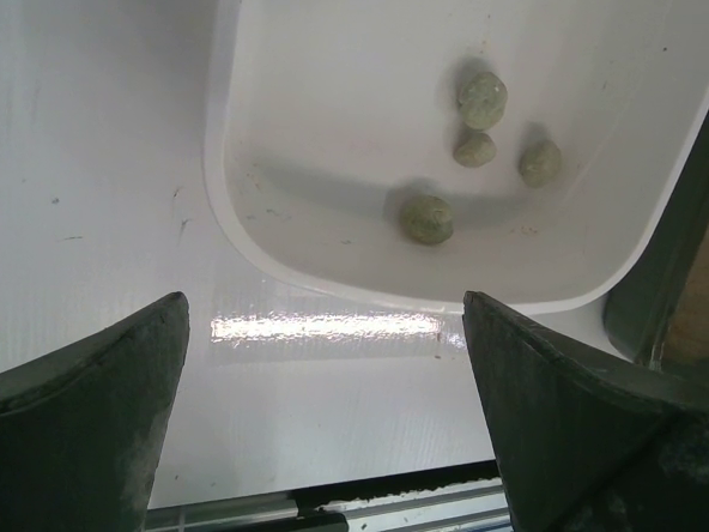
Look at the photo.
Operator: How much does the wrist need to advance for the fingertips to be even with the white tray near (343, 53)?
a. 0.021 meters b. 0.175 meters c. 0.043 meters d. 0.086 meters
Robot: b
